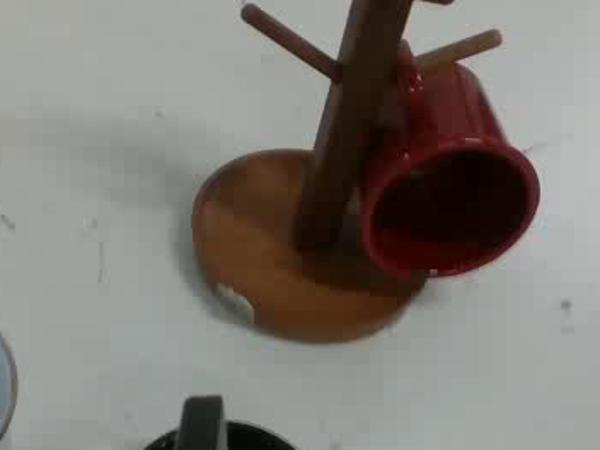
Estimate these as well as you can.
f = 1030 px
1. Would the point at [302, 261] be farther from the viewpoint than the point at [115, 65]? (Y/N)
N
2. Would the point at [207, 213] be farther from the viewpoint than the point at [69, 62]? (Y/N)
N
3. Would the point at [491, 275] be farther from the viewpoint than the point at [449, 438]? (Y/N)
Y
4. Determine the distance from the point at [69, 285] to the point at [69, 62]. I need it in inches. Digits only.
7.7
